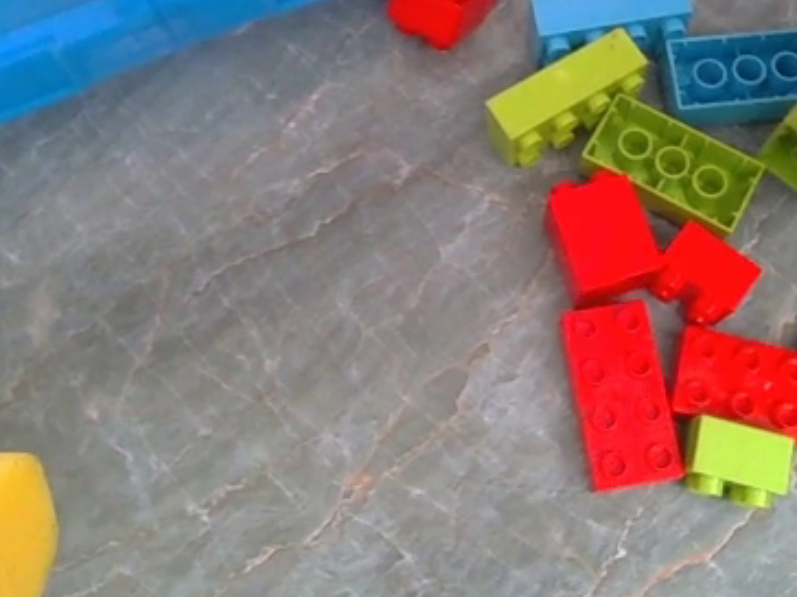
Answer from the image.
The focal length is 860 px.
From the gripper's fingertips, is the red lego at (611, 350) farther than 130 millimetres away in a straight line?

Yes

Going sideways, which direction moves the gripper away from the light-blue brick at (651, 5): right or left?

Left

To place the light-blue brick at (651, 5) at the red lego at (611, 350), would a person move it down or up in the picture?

Down

